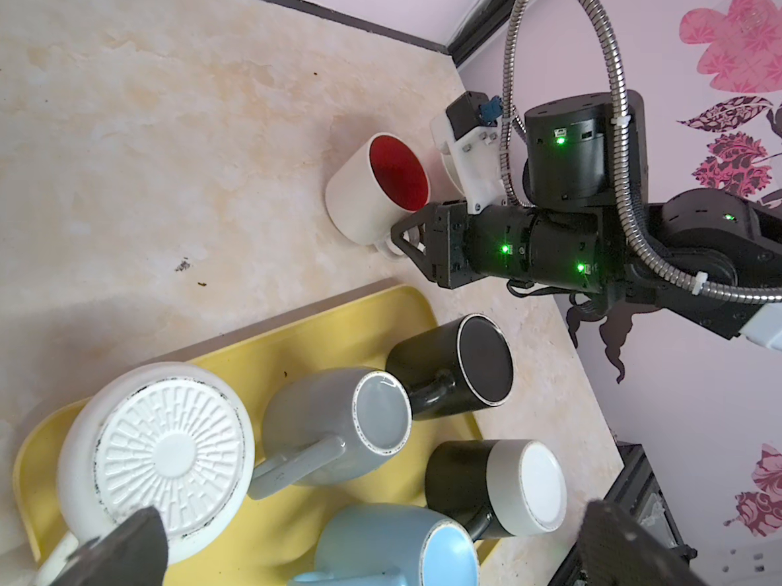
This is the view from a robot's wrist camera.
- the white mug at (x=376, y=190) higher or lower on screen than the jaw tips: higher
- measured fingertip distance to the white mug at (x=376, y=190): 34.7 cm
